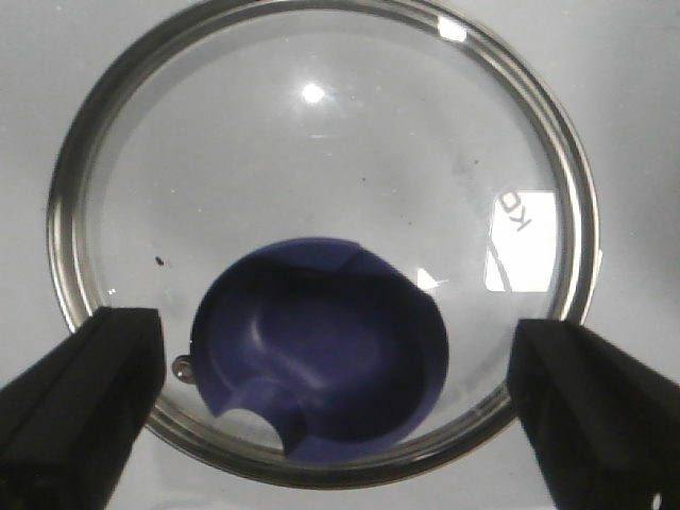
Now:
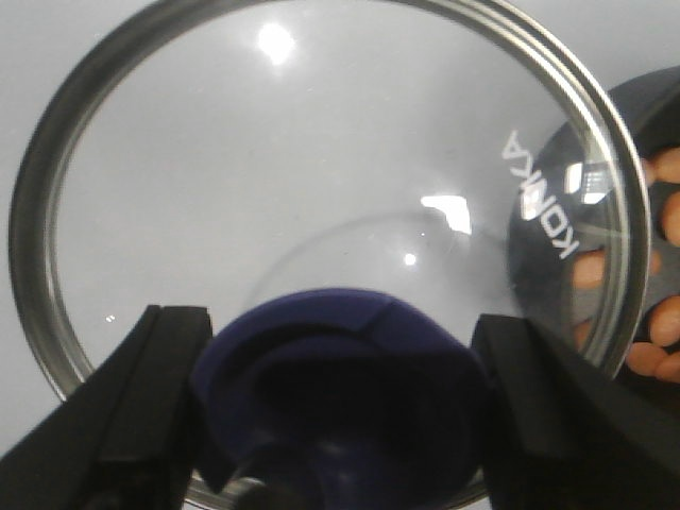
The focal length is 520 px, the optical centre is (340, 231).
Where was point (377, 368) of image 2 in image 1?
moved
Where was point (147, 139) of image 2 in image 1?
out of view
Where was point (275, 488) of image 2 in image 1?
on the gripper
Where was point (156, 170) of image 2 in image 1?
out of view
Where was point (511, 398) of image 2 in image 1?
on the gripper
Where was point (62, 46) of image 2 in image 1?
out of view
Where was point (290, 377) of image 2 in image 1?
moved
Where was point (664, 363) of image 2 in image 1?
out of view
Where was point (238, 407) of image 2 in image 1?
moved
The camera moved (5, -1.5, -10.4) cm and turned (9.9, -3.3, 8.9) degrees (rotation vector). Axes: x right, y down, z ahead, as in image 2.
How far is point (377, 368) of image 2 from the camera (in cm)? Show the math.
Same point in image 1: it moved, so can't triangulate
Estimated depth ≈ 9.3 cm
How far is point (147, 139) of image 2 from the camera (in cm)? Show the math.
Same point in image 1: out of view, so can't triangulate
Estimated depth ≈ 26.5 cm
